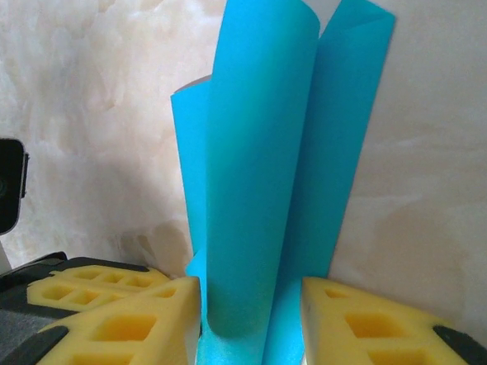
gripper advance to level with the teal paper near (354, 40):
1 cm
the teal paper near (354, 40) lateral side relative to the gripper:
right
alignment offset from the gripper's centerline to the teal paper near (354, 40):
2 cm right; 7 cm up
